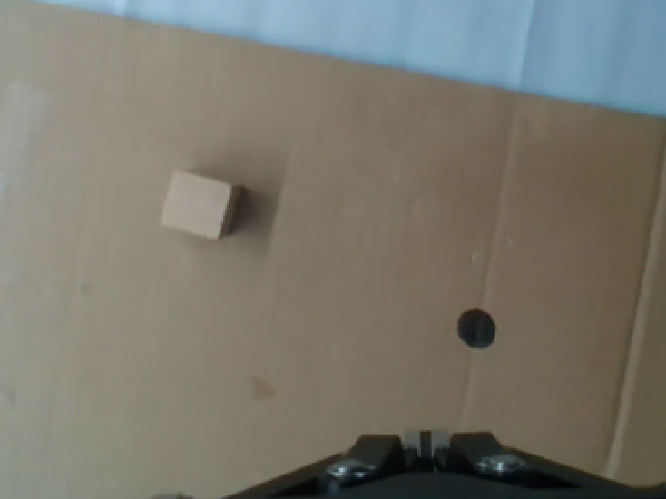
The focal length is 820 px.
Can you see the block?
yes
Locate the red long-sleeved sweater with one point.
I don't see a red long-sleeved sweater.
